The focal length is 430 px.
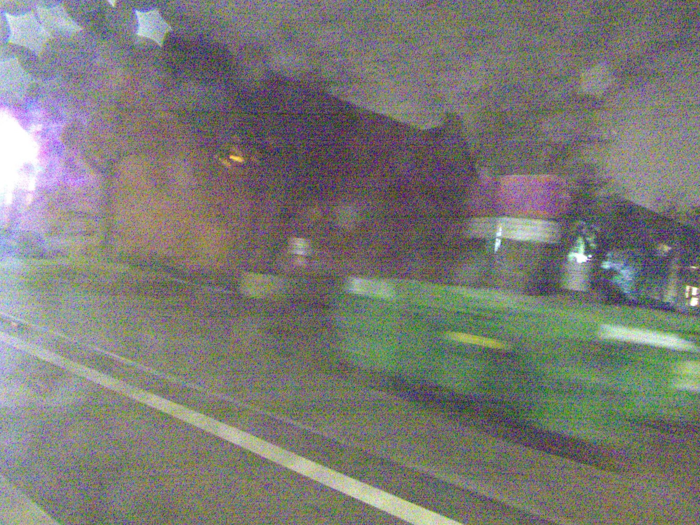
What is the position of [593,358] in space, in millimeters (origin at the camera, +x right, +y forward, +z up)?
(2229, 3871, -849)

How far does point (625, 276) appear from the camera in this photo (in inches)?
1964

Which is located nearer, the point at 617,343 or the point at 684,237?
the point at 617,343

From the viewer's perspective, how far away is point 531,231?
616 cm

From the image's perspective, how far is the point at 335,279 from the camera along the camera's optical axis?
3044cm

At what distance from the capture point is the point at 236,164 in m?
26.5

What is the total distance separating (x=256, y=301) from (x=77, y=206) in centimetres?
1279

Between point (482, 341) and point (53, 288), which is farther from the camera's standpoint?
point (53, 288)

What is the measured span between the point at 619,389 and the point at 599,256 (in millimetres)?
61647

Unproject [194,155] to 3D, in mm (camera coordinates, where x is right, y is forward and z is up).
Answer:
(-8984, 25335, 5935)

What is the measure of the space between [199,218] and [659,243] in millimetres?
52964

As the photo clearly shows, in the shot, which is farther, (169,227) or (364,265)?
(364,265)

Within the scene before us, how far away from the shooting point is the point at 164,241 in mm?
24684

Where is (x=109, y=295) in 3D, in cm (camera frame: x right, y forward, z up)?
(-672, 1222, -88)

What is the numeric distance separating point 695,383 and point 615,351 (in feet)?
8.73

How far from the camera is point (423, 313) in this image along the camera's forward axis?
531 centimetres

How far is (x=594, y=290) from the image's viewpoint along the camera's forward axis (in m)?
19.6

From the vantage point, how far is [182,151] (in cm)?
2491

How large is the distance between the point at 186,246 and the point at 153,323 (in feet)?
56.4

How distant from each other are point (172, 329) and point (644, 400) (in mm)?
7870

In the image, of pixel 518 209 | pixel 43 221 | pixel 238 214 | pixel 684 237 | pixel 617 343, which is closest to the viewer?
pixel 617 343

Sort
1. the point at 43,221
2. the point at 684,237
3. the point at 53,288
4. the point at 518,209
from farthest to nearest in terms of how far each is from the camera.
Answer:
the point at 684,237 → the point at 43,221 → the point at 53,288 → the point at 518,209

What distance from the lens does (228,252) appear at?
26.5 m
